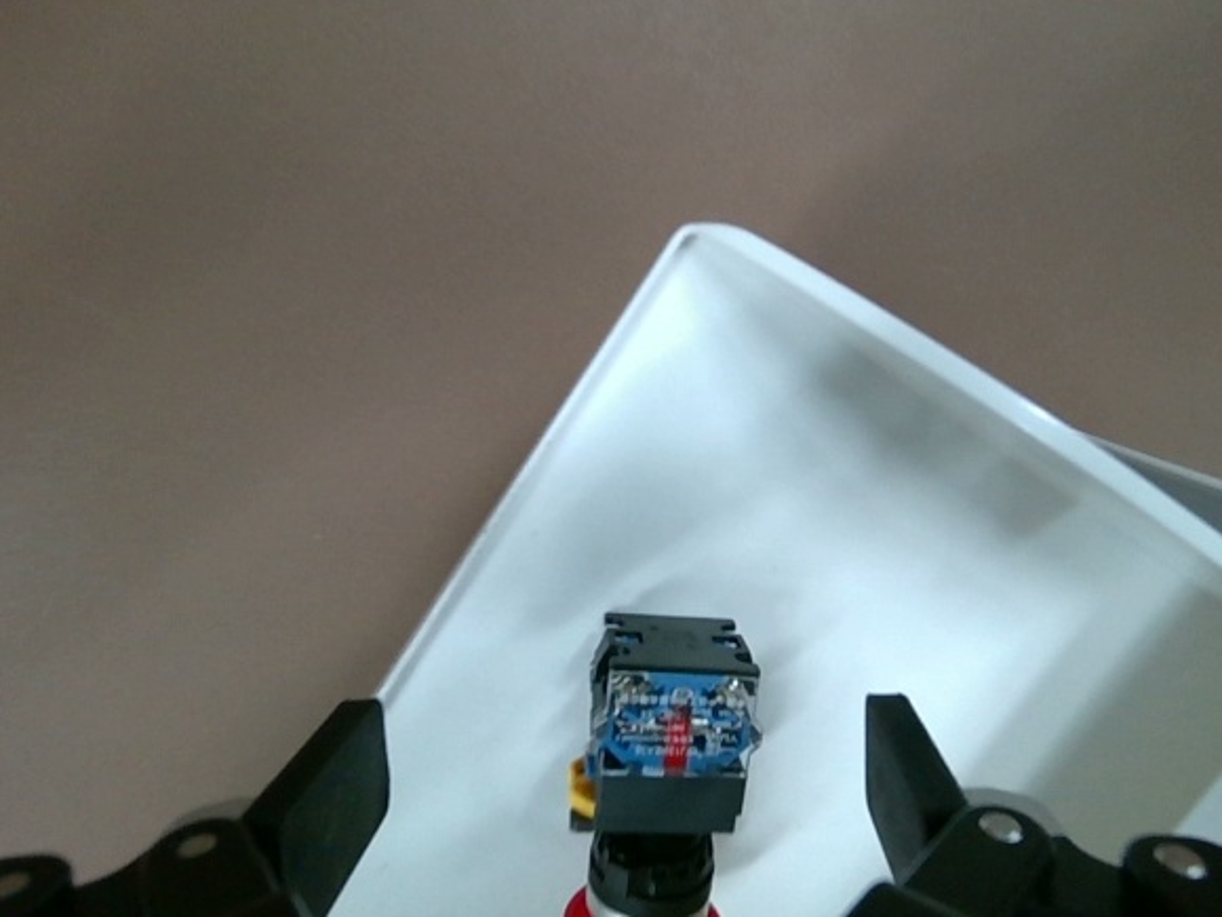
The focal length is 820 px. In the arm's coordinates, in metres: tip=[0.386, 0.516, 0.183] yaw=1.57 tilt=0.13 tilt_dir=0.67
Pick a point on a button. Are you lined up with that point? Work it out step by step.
Button: at (631, 802)
Spot straight below the gripper: (624, 686)
Offset right in the image ≈ 0.001 m
Offset up in the image ≈ -0.020 m
Image right, in the arm's axes = (cos(yaw), sin(yaw)) = (cos(1.57), sin(1.57)) = (0.001, 1.000)
Image up, in the arm's axes = (-sin(yaw), cos(yaw)) = (-1.000, 0.001)
Move = offset right × image right + offset up × image up = 0.001 × (0.001, 1.000) + (-0.020) × (-1.000, 0.001) = (0.020, 0.001) m
New position = tip + move = (0.386, 0.516) + (0.020, 0.001) = (0.406, 0.517) m
Distance to move = √(0.020² + 0.001²) = 0.02002 m
Lined up (within 0.02 m)? 0.02002 ≥ 0.02, so no
